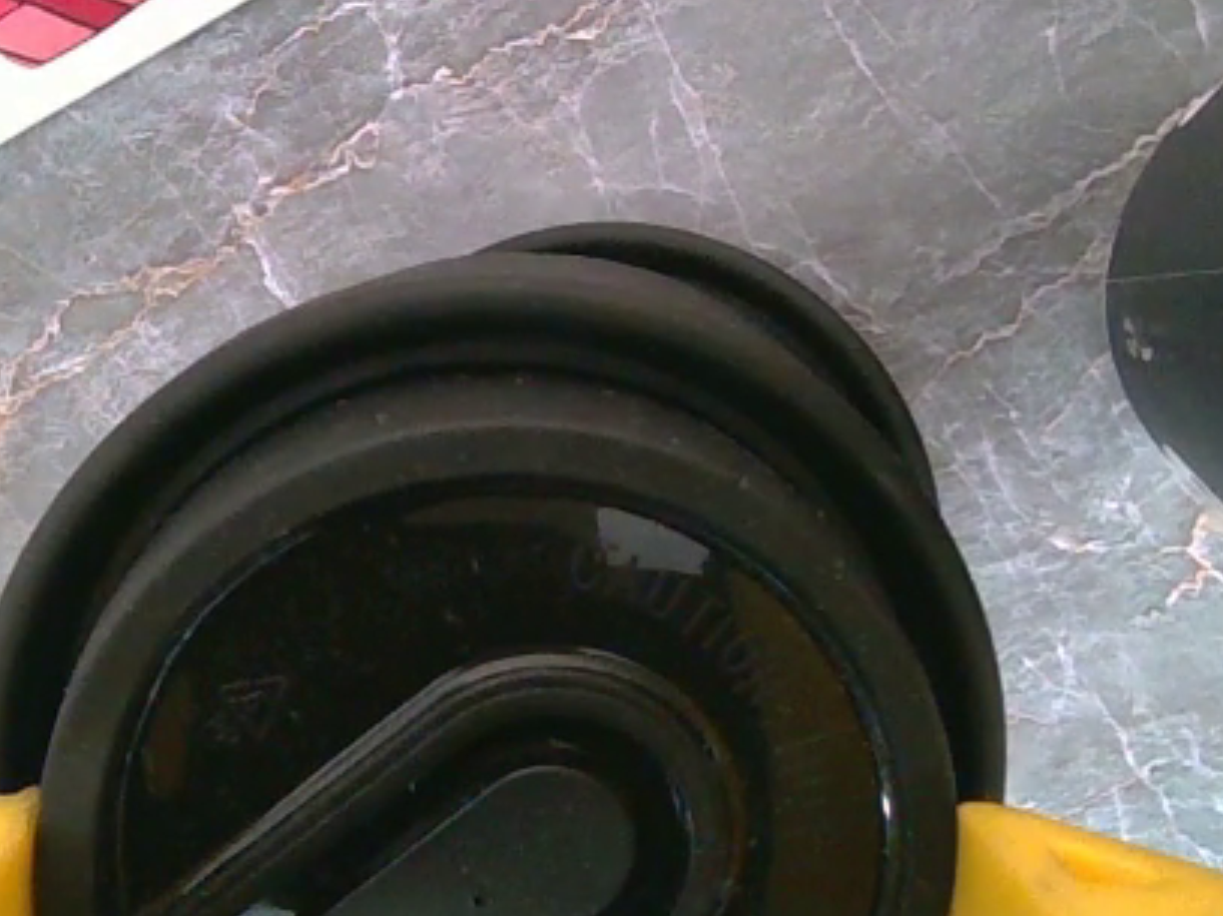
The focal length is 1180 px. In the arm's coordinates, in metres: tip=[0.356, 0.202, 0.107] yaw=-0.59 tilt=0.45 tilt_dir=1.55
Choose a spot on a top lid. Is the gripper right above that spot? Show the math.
Top lid: pixel (500, 737)
Spot straight below the gripper: (515, 867)
Gap right in the image ~ 0.000 m
Gap up in the image ~ 0.013 m
Image right, in the arm's axes = (cos(yaw), sin(yaw)) = (cos(-0.59), sin(-0.59)) = (0.831, -0.556)
Image up, in the arm's axes = (-sin(yaw), cos(yaw)) = (0.556, 0.831)
Move = gap right * image right + gap up * image up = 0.000 * (0.831, -0.556) + 0.013 * (0.556, 0.831) = (0.007, 0.011) m
New position = tip + move = (0.356, 0.202) + (0.007, 0.011) = (0.363, 0.213) m
Length of the move = sqrt(0.007**2 + 0.011**2) = 0.013 m
Lined up (within 0.02 m)? 0.013 < 0.02, so yes
